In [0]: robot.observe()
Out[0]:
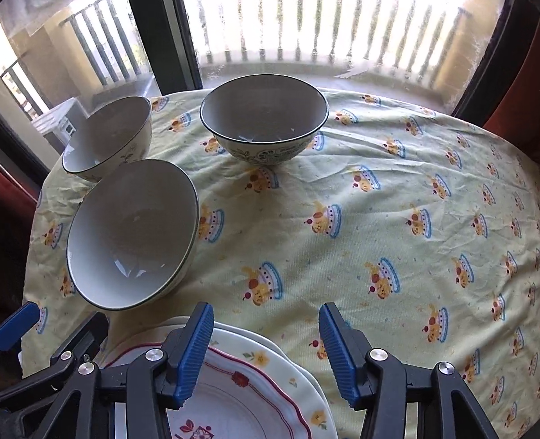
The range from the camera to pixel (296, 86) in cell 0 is 24.6 cm.
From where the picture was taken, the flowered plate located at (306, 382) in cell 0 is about 13.6 cm away.
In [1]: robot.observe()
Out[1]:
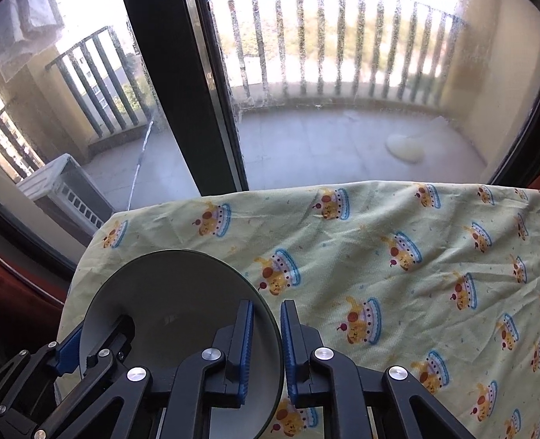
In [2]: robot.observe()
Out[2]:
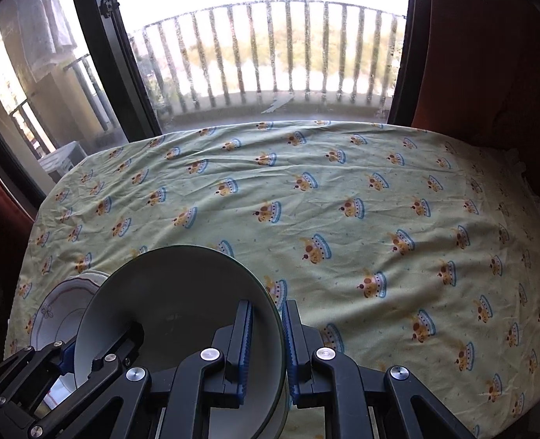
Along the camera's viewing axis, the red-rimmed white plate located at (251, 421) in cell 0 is 13.0 cm out.
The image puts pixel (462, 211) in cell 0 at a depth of 24.6 cm.
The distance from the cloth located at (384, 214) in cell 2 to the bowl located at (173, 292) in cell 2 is 28.9 cm.
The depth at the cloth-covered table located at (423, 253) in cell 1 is 19.1 cm.
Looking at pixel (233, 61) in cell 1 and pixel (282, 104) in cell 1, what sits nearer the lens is pixel (233, 61) in cell 1.
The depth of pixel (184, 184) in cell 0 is 17.7 cm.
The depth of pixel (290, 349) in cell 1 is 7.8 cm.
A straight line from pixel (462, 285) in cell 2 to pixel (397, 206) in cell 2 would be 15.0 cm long.
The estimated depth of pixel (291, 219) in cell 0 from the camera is 23.6 cm.
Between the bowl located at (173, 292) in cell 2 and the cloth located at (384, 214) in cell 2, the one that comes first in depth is the bowl.
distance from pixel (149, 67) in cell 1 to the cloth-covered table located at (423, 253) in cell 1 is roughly 36.2 cm
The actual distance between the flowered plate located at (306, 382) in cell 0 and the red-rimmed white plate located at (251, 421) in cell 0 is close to 5.3 cm.
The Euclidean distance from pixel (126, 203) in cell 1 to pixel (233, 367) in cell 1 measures 153.2 cm.
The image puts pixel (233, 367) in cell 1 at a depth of 6.9 cm.
